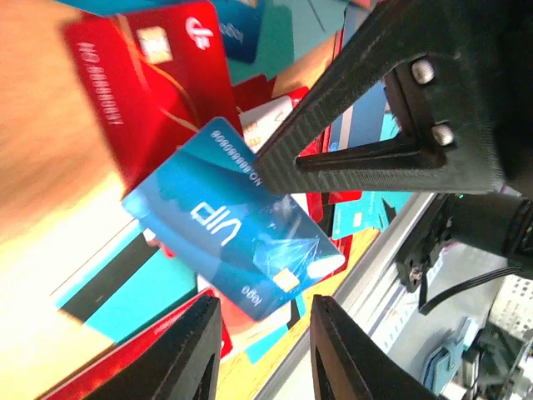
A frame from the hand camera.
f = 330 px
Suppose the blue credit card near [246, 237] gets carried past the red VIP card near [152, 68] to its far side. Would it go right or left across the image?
left
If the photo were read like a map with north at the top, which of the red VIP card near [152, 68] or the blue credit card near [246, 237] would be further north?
the red VIP card
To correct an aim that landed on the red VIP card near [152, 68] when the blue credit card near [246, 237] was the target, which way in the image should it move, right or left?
right
